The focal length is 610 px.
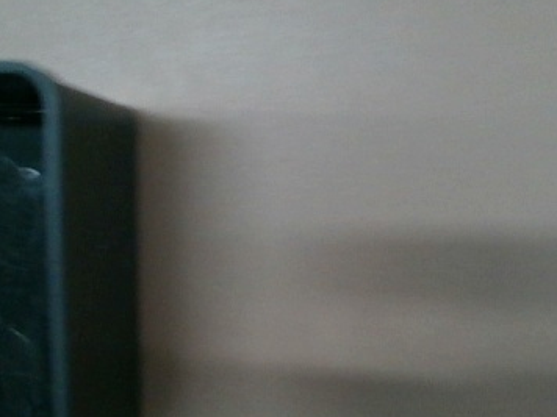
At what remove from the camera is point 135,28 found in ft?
0.955

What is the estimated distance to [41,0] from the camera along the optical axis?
0.296 meters

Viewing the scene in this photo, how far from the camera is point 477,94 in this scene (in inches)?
10.63

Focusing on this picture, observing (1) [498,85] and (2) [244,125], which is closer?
(1) [498,85]

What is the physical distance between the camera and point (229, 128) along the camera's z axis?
292mm

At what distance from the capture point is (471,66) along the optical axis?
26.9 cm

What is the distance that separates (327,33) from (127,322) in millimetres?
163

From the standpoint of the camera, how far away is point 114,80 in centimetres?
29.5

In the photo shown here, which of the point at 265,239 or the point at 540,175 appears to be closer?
the point at 540,175

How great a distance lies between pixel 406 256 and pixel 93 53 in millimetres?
180

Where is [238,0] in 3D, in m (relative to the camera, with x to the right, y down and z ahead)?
(-0.019, -0.096, 0.283)

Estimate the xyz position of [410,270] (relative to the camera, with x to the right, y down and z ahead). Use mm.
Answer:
(60, 29, 283)

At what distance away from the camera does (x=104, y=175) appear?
25.0cm

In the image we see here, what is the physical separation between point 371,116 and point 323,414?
0.146 metres

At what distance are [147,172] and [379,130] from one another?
11.3 centimetres

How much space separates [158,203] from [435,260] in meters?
0.134

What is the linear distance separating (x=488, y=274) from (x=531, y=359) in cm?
4.3

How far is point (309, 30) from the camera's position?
0.281 meters

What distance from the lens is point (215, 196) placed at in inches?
11.66

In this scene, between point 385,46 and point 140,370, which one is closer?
point 385,46

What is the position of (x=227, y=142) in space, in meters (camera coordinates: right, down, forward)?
(-0.025, -0.031, 0.293)
